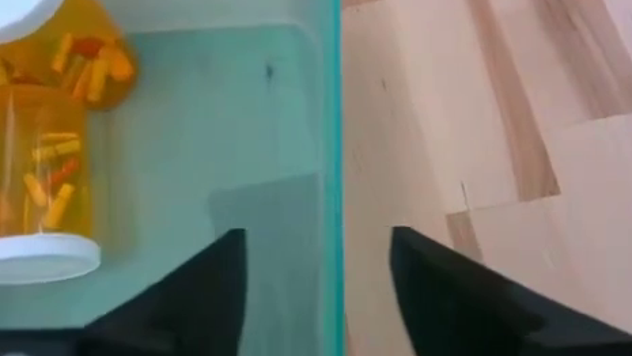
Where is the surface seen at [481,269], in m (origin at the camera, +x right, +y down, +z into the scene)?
(0.030, 0.017, 0.083)

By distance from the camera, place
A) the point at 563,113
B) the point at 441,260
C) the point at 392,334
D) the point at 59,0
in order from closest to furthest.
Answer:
the point at 441,260
the point at 59,0
the point at 392,334
the point at 563,113

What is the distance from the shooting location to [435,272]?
0.269 ft

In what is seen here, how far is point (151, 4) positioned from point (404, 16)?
0.122 metres

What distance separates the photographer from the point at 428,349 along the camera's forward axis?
87mm

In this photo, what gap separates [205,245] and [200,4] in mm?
117

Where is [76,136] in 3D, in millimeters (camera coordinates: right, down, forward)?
(-98, -17, 173)

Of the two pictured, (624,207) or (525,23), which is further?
(525,23)

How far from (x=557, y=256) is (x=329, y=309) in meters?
0.086

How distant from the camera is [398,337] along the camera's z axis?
6.39 inches

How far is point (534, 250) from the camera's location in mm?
169

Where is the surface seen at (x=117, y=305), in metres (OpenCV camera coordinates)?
(-0.079, 0.051, 0.170)

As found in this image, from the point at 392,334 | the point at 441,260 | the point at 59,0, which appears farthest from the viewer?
the point at 392,334

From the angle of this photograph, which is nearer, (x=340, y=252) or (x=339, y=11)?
(x=340, y=252)

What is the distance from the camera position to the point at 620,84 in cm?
18.5

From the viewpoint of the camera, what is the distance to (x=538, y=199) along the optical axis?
0.570ft

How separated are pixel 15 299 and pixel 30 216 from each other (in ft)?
0.169

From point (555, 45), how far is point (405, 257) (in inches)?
5.72

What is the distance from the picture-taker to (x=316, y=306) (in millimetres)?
166

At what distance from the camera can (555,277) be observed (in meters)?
0.166

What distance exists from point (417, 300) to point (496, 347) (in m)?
0.027

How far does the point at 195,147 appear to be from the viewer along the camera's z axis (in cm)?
18.7

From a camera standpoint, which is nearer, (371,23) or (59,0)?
(59,0)
